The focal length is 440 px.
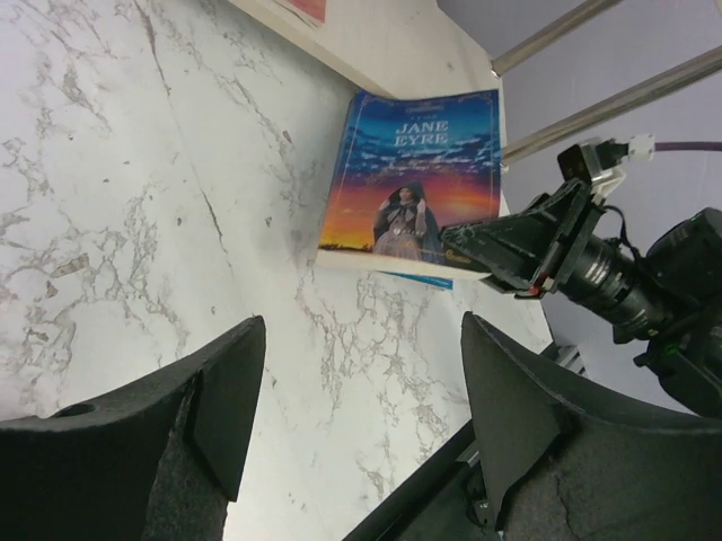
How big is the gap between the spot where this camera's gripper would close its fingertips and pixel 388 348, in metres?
0.349

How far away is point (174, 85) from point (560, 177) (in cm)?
59.7

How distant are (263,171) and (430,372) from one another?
29.7 cm

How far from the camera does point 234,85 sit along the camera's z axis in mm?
429

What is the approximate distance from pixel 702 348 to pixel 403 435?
28.7 centimetres

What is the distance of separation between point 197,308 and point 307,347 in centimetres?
11.0

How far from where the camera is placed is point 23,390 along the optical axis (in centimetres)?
27.5

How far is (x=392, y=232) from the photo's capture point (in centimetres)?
36.1

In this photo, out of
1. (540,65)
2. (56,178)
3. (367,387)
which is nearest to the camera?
(56,178)

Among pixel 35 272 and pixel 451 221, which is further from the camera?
pixel 451 221

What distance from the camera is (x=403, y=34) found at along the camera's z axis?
52.8cm

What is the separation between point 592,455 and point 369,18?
1.732ft

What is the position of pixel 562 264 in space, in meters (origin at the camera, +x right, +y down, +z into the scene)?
(0.154, -0.006, 0.347)

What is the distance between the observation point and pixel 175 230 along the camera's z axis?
14.21 inches

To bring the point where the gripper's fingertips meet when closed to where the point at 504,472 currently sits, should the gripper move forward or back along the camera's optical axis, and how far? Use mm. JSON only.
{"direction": "back", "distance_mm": 47}

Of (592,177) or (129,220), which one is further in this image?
(592,177)

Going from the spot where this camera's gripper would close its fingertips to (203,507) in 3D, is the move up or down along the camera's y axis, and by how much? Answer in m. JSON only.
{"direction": "down", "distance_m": 0.031}

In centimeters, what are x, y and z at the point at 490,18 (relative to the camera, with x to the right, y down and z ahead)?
(20.5, -42.4, 73.1)

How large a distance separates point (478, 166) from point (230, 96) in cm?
24.5

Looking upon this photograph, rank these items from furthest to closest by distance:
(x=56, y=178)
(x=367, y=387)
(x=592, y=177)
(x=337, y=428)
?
(x=367, y=387), (x=337, y=428), (x=592, y=177), (x=56, y=178)

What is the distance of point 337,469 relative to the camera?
16.33 inches

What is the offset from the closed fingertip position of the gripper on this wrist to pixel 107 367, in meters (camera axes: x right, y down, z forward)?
(-0.181, 0.049, 0.159)

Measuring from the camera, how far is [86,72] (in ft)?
1.117

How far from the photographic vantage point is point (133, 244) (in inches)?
13.27

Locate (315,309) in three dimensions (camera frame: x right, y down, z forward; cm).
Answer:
(-5.1, 3.7, 43.6)

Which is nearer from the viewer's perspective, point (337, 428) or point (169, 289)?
point (169, 289)

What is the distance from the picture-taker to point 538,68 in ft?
2.330
